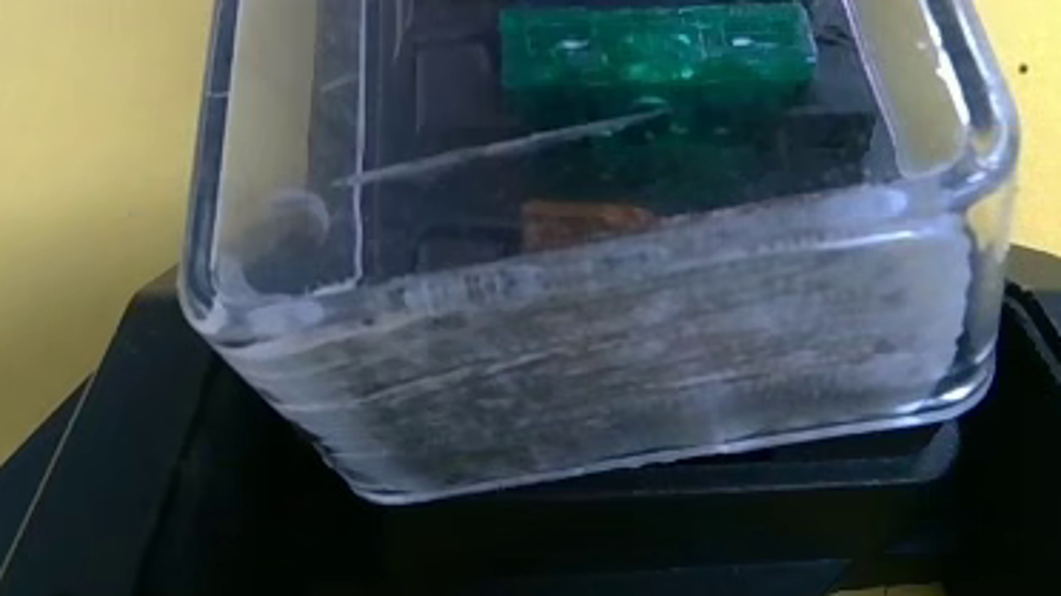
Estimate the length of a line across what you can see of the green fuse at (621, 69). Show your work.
Actual size ≈ 1.8 cm
Edge pixels: (503, 72), (813, 65)
Apparent size = √((813 − 503)² + (72 − 65)²) = 310 px
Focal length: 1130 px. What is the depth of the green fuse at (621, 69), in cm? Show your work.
Distance from the camera = focal length × actual size / apparent size = 1130 × 1.8 / 310 = 6.6 cm
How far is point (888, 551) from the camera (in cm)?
7.5
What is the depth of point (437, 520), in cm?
7.0
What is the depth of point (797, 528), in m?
0.071
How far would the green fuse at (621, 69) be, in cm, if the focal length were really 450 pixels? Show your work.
Distance from the camera = focal length × actual size / apparent size = 450 × 1.8 / 310 = 2.6 cm
